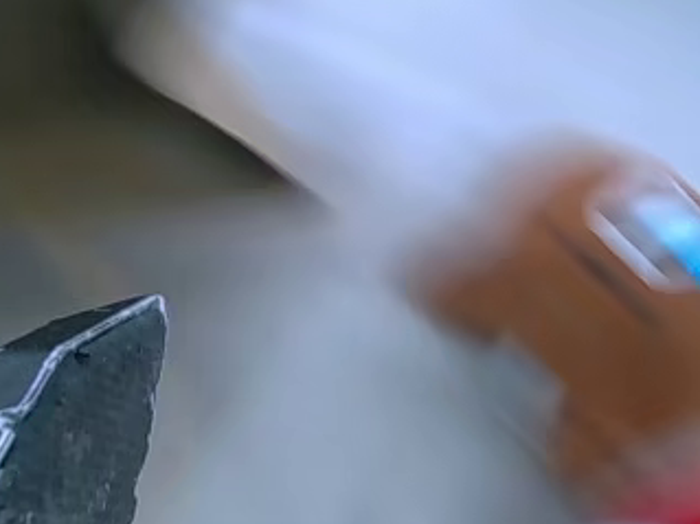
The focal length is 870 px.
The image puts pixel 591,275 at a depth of 20 centimetres.
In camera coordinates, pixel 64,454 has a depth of 8 centimetres.
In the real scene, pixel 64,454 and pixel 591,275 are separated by 15 centimetres, point to point.
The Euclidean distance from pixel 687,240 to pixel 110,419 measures 16 centimetres.
